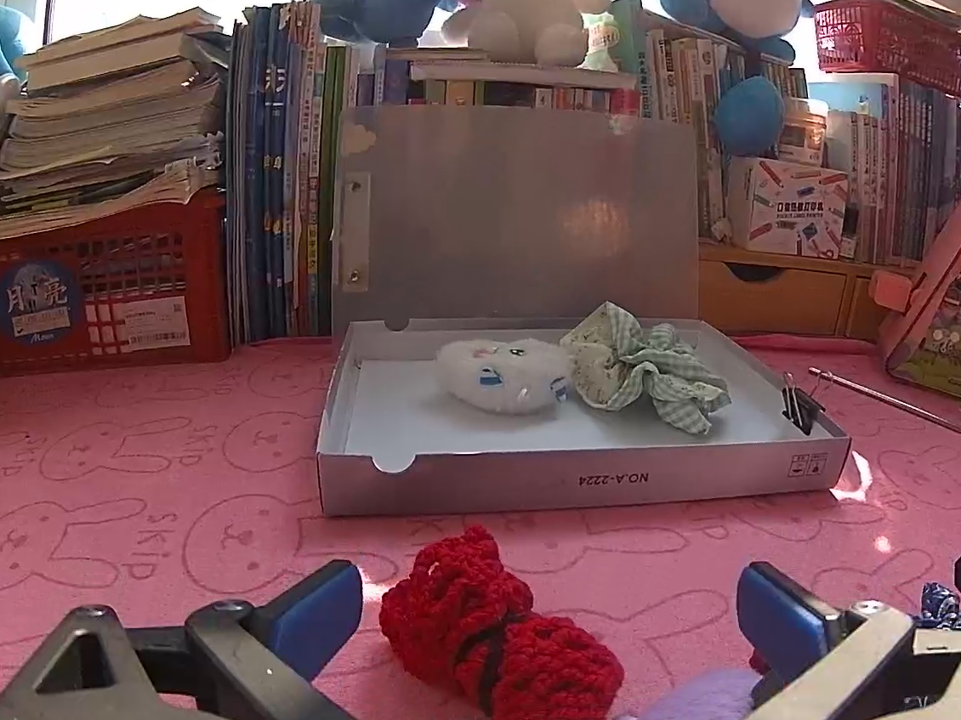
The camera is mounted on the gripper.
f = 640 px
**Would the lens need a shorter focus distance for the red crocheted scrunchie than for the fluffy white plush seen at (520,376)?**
yes

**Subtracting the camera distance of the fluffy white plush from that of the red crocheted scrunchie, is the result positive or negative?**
negative

